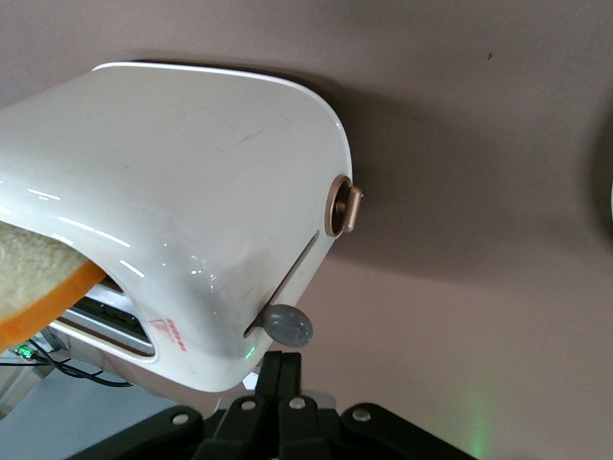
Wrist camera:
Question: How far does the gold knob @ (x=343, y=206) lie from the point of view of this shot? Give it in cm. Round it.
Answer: 24cm.

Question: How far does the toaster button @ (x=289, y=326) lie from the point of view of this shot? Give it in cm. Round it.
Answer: 17cm.

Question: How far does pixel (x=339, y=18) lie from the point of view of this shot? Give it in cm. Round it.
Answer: 22cm.

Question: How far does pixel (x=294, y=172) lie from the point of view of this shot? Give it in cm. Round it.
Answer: 20cm.

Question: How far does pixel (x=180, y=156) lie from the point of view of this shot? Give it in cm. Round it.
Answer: 17cm.

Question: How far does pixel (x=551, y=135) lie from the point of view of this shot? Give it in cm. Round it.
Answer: 21cm.

